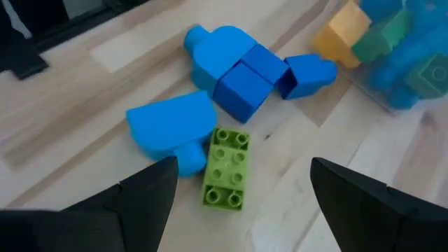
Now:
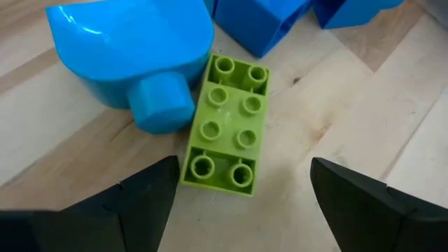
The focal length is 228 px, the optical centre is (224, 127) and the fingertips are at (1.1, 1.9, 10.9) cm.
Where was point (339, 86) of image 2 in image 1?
[296, 138]
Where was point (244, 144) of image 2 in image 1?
[236, 181]
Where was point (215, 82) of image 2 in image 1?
[217, 145]
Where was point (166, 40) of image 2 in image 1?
[189, 124]
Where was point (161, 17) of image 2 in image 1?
[187, 111]
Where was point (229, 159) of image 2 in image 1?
[228, 191]
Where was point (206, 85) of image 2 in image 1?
[212, 147]
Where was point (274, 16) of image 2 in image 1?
[249, 104]
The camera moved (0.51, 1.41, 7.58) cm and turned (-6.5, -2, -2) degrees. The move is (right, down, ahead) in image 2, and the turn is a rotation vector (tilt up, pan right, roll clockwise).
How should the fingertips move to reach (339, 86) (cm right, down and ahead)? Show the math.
In image 1: (296, 138)
Lens distortion: small
Without the rotation = (296, 138) rotated by (6.5, 2, 2) degrees = (305, 115)
Parallax in x = 305 - 339 = -34 px
Pixels from centre = 305 - 224 = 81 px
Depth = (focal length · move right - pixels from centre · move ahead) / parallax = (228 · 0.51 - 81 · 7.58) / (-34) = (116.28 - 613.98) / (-34) = -497.7 / (-34) = 14.6 cm
Right of the camera ≈ 7.5 cm
Down from the camera ≈ -2.7 cm
Offset = (right, down, depth) - fingertips = (7.5, -2.7, 14.6) - (1.1, 1.9, 10.9) = (6.4, -4.6, 3.7) cm
Would the fingertips close on that exact spot? no
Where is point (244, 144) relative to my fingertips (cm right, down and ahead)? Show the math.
In image 1: (236, 181)
Lens distortion: small
Without the rotation = (236, 181) rotated by (6.5, 2, 2) degrees = (242, 155)
Parallax in y = 155 - 144 = 11 px
Pixels from centre = 155 - 127 = 28 px
Depth = (focal length · move down - pixels from centre · move ahead) / parallax = (228 · 1.41 - 28 · 7.58) / 11 = (321.48 - 212.24) / 11 = 109.24 / 11 = 9.9 cm
Right of the camera = (x - centre x) · depth / focal length = (244 - 224) · 9.9 / 228 = 0.9 cm
Down from the camera = (y - centre y) · depth / focal length = (144 - 127) · 9.9 / 228 = 0.7 cm
Offset = (right, down, depth) - fingertips = (0.9, 0.7, 9.9) - (1.1, 1.9, 10.9) = (-0.2, -1.2, -1.0) cm
Would the fingertips close on that exact spot? maybe
